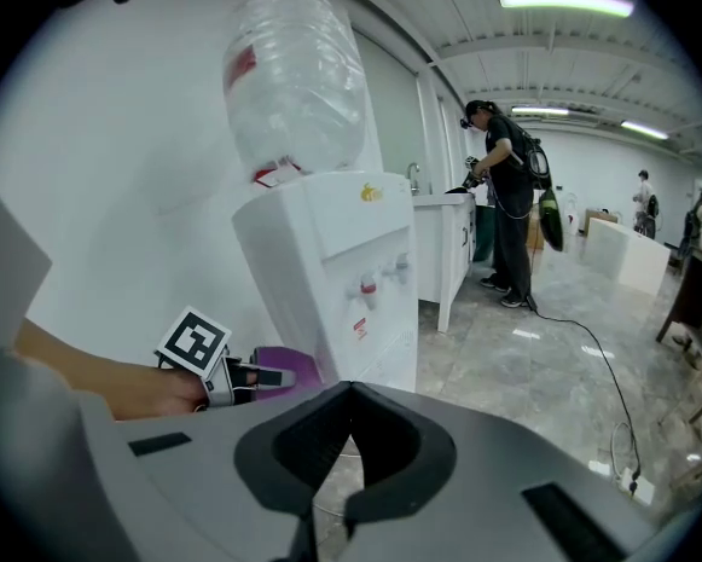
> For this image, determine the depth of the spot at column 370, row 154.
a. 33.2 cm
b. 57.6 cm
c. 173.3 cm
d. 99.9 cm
d.
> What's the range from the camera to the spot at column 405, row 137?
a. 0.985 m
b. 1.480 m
b.
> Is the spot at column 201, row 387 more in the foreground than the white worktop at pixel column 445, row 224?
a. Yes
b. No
a.
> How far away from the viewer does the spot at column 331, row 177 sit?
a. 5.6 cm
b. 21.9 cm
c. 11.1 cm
b.
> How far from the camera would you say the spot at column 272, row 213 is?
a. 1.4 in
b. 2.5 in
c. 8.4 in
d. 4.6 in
c.
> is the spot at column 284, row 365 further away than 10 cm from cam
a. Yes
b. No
a.
